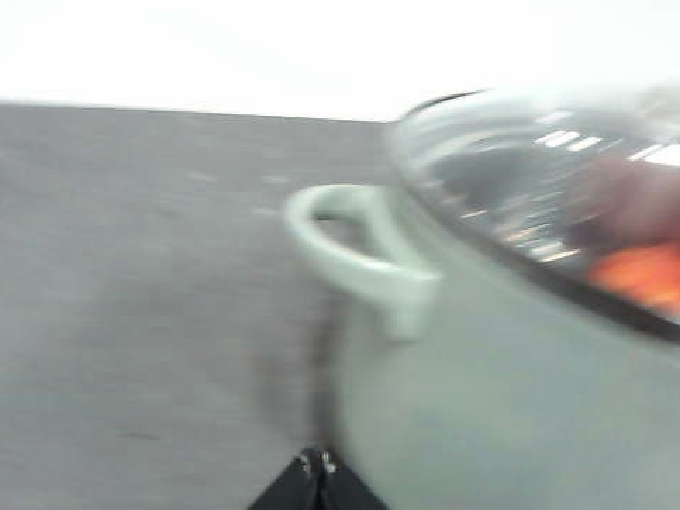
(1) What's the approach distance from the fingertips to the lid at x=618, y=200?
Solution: 217 millimetres more.
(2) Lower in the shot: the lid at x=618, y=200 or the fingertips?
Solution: The fingertips are lower in the shot.
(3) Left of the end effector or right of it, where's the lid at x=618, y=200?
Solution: I'd say right.
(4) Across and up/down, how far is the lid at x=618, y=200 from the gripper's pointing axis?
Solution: The gripper should go 154 millimetres right and 23 millimetres up.
